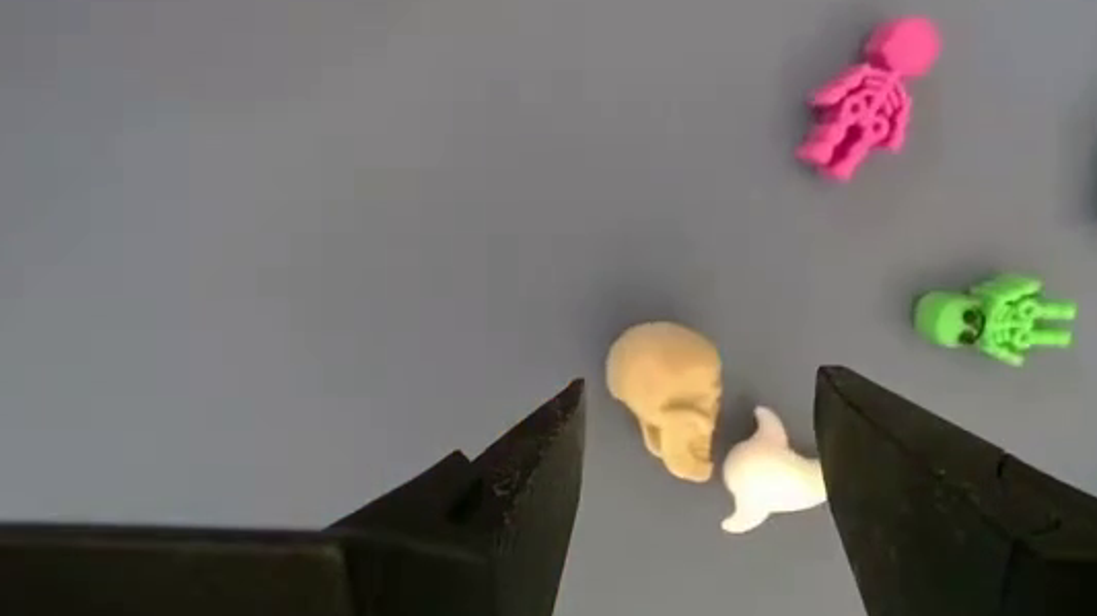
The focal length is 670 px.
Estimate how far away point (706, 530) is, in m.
0.154
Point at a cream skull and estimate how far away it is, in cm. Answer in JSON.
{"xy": [665, 394], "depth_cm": 12.5}
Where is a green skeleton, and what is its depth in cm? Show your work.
Position in the image: (997, 316)
Opposite edges: (989, 356), (1000, 274)
Span in pixels = √((1000 - 989)² + (356 - 274)²) = 83 px
Physical span ≈ 1.8 cm
Depth = focal length · physical span / span in pixels = 670 · 1.8 / 83 = 14.5 cm
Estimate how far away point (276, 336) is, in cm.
13.0
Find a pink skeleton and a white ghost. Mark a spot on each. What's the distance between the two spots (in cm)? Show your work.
Pink skeleton: pixel (871, 93), depth ≈ 13.0 cm
White ghost: pixel (768, 481), depth ≈ 14.2 cm
Offset in the image plane ≈ 8.1 cm
Depth offset = 14.2 - 13.0 = 1.2 cm
Straight-line distance = √(offset in the image plane² + depth offset²) = √(8.1² + 1.2²) = 8.2 cm
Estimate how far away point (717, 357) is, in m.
0.132
